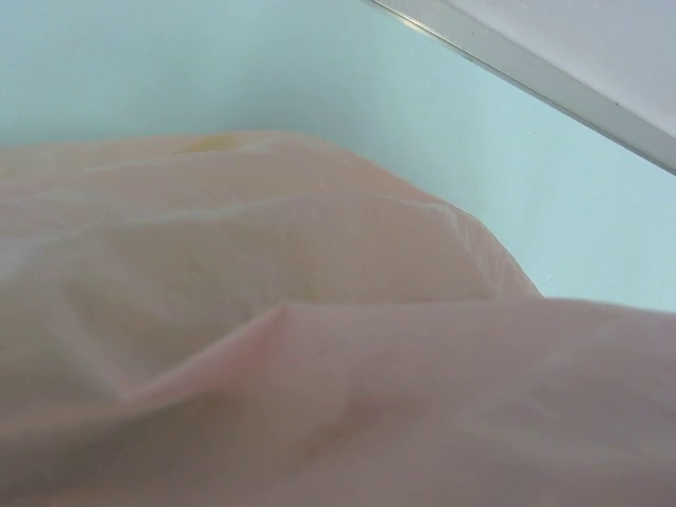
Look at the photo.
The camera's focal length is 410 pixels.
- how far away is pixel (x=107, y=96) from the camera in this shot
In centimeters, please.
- About 18.3 cm
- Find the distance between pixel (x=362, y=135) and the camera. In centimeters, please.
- About 21.8 cm
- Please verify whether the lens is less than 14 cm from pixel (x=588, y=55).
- No
